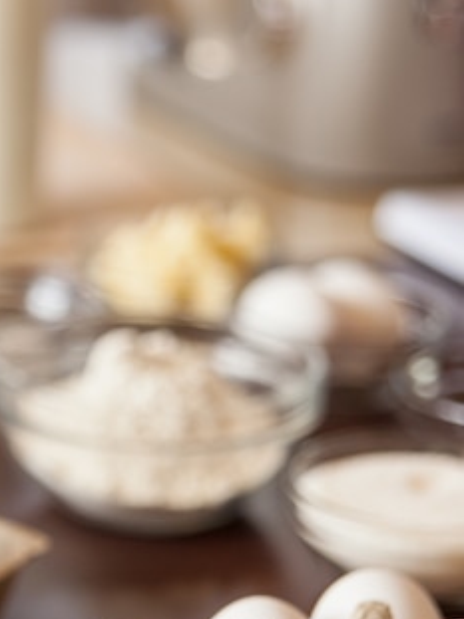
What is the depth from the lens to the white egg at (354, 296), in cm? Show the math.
Edges: (313, 266), (405, 338)
Physical span across the view ≈ 5.3 cm
Apparent span = √((405 − 313)² + (338 − 266)²) = 117 px
Focal length ≈ 2760 px
Distance = focal length × physical span / apparent span = 2760 × 5.3 / 117 = 125.0 cm
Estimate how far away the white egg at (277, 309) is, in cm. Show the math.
Edges: (232, 316), (331, 316)
Physical span across the view ≈ 4.5 cm
Apparent span = 331 − 232 = 99 px
Distance = focal length × physical span / apparent span = 2760 × 4.5 / 99 = 125.5 cm
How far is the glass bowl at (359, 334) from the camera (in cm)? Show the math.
Edges: (233, 323), (458, 323)
Physical span across the view ≈ 10.2 cm
Apparent span = 458 − 233 = 225 px
Distance = focal length × physical span / apparent span = 2760 × 10.2 / 225 = 125.1 cm
